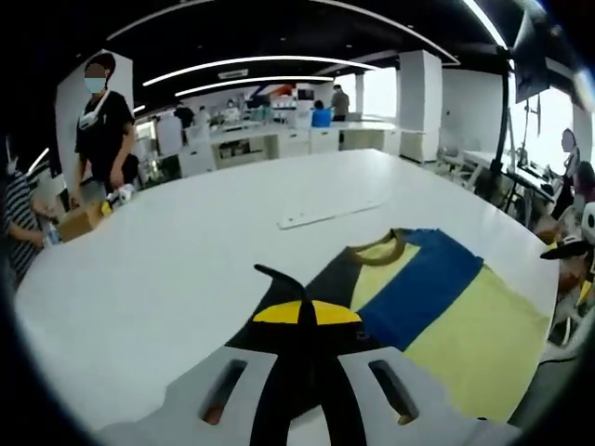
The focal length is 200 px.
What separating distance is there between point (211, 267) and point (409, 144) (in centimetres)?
431.6

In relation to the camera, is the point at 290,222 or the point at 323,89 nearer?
the point at 290,222

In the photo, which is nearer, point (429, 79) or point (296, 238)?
point (296, 238)

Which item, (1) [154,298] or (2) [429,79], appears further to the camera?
(2) [429,79]

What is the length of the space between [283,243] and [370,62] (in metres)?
6.342

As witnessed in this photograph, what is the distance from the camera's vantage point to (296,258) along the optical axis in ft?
1.157

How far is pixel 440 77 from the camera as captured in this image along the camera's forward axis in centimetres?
276.1

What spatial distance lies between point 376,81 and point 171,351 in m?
6.489

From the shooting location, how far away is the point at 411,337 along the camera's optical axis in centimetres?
19.7

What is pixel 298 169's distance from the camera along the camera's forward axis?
2.590 feet

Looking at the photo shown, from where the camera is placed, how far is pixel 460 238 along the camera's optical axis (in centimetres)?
36.4

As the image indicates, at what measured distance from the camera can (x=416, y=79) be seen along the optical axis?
2903mm

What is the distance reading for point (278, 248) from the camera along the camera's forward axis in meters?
0.378

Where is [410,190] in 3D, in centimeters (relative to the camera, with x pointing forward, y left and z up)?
(59.5, -35.1, 10.1)

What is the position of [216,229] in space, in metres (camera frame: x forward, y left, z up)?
(0.443, 0.217, -0.022)

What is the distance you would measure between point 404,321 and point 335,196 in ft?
1.328

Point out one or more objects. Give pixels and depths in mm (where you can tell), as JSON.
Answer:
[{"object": "cardboard box", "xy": [79, 221]}, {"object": "flat white strip", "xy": [336, 212], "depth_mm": 487}, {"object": "white table", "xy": [168, 269], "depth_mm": 322}, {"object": "T-shirt", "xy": [466, 326]}]

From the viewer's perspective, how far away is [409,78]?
303.8 centimetres
